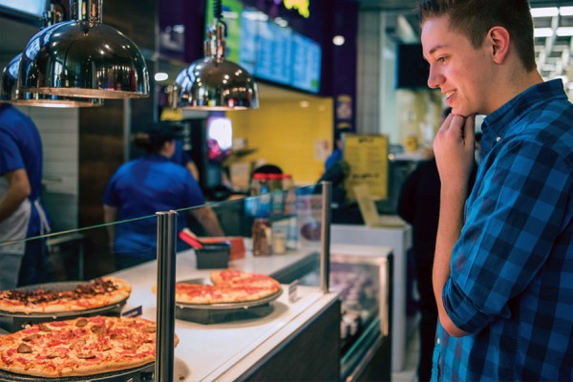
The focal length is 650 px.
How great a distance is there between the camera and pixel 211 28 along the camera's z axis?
2832 millimetres

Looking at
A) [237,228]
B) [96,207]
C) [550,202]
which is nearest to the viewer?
[550,202]

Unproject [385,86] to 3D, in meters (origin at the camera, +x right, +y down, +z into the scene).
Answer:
(1.63, -1.72, 10.74)

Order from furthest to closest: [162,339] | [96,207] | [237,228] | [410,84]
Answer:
[410,84] → [96,207] → [237,228] → [162,339]

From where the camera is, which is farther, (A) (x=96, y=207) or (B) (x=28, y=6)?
(A) (x=96, y=207)

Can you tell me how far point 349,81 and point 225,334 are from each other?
8121mm

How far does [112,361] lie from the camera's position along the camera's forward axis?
1715 mm

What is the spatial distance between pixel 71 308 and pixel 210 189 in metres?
5.16

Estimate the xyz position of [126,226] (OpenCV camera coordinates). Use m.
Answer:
(-0.42, 0.09, 1.71)

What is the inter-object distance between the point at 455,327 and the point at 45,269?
1.23m

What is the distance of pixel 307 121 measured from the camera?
10328mm

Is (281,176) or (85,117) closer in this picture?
(281,176)

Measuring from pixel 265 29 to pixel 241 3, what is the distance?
0.67 m

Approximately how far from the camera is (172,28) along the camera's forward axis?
5441 mm

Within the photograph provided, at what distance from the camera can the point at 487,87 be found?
1.48 meters

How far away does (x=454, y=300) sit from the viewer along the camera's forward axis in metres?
1.42

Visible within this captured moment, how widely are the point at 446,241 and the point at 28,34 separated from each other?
11.0ft

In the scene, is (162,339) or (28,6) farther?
(28,6)

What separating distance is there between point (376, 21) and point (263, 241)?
24.6 ft

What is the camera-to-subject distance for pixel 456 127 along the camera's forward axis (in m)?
1.60

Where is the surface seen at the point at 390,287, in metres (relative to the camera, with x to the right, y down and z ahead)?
(0.68, 0.64, 4.30)

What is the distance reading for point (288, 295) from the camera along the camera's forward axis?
8.98 feet

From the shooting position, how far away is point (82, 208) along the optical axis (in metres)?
4.83
